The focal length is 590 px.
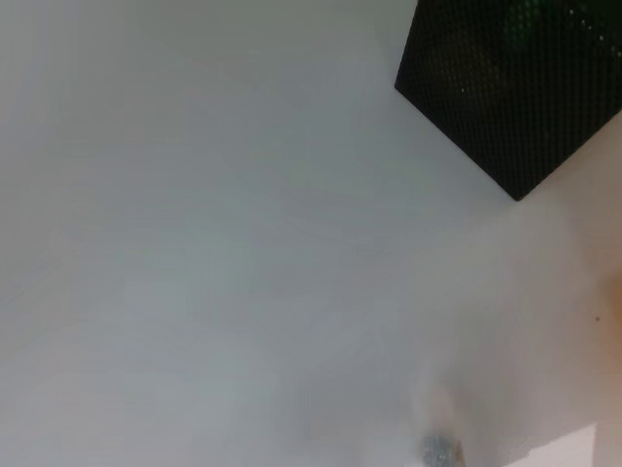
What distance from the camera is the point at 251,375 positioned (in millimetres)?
218

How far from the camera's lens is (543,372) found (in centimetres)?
22.0

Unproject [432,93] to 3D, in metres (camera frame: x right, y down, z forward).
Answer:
(0.044, -0.054, 0.227)

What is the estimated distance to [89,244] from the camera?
0.751 ft

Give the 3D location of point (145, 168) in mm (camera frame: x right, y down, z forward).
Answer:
(-69, -27, 237)

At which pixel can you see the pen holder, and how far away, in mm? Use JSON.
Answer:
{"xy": [515, 88], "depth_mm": 187}

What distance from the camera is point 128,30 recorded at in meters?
0.253

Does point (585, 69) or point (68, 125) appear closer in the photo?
point (585, 69)

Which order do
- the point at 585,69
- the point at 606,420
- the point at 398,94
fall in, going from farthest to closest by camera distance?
the point at 398,94, the point at 606,420, the point at 585,69

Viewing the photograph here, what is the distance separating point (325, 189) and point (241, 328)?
0.064 meters

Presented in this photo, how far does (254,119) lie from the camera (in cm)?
24.4

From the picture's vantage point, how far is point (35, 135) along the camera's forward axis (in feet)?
0.786

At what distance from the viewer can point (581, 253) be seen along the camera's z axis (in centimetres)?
23.2

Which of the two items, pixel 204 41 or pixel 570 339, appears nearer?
pixel 570 339

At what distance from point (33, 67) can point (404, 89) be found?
15.4 centimetres

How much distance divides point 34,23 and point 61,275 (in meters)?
0.111

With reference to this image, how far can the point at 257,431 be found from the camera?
0.213 m

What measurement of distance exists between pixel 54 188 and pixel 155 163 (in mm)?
40
